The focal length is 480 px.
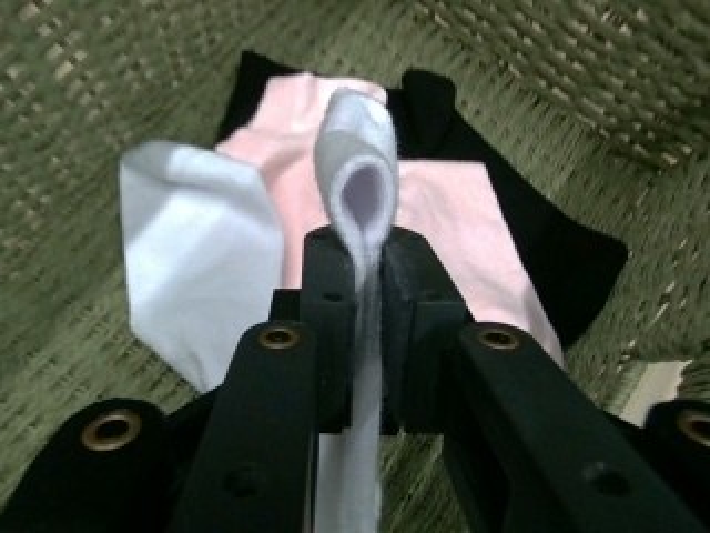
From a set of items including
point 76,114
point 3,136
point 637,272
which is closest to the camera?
point 3,136

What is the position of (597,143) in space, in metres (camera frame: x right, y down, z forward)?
(0.147, -0.075, 0.301)

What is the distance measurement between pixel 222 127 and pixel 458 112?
13.7 cm

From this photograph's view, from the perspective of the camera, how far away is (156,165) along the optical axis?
0.785 feet

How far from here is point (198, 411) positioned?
0.071 meters

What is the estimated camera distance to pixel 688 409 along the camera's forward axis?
67mm

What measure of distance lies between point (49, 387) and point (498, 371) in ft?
0.743

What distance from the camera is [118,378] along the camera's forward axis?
22.5cm

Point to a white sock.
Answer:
(360,178)

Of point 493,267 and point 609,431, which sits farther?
point 493,267

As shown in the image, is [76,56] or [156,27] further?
[156,27]

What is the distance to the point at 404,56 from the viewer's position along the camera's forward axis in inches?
11.88

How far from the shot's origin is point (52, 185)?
0.732ft

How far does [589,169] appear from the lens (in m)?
0.294

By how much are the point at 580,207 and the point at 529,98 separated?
0.075 meters

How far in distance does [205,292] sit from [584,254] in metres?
0.196

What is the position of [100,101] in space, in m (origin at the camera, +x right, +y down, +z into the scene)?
(-0.119, -0.077, 0.218)

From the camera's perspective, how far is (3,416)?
0.696 ft
